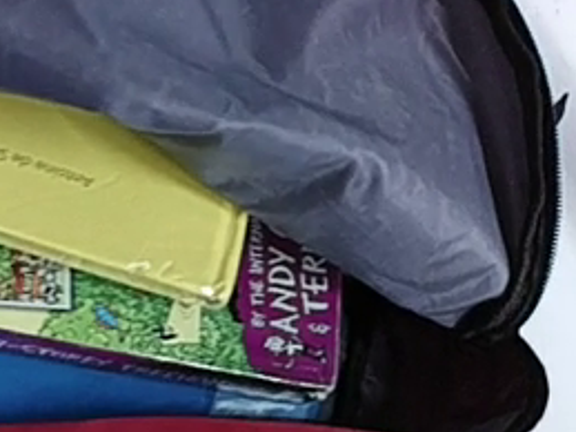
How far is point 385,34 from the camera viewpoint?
0.254 m

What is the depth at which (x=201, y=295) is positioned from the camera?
0.743ft

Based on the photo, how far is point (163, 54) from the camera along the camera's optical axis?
0.199 meters

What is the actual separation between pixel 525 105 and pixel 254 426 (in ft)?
0.470

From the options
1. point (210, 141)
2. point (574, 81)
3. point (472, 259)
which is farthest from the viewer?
point (574, 81)

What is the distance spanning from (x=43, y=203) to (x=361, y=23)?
0.119 meters

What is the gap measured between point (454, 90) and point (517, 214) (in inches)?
1.92

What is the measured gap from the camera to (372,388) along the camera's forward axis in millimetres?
310

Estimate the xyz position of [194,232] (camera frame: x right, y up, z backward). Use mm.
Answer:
(-28, -5, -229)

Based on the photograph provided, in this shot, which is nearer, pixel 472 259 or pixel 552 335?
pixel 472 259

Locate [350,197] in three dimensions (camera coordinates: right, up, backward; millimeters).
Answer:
(18, 6, -224)

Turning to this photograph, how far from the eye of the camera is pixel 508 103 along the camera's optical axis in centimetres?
26.2

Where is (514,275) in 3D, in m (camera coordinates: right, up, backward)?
(0.078, -0.020, -0.252)

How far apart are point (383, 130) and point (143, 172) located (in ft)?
0.246

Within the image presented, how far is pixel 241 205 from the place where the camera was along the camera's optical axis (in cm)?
23.5

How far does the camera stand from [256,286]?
0.845ft

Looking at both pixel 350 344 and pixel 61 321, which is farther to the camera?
pixel 350 344

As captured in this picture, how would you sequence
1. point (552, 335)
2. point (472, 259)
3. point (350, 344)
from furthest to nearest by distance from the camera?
1. point (552, 335)
2. point (350, 344)
3. point (472, 259)

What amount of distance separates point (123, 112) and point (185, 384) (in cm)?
10.1

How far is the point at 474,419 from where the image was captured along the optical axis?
0.271 metres

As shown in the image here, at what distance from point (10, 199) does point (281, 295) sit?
9.9 centimetres

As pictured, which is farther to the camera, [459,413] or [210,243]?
[459,413]

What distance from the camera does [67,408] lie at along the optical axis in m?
0.229
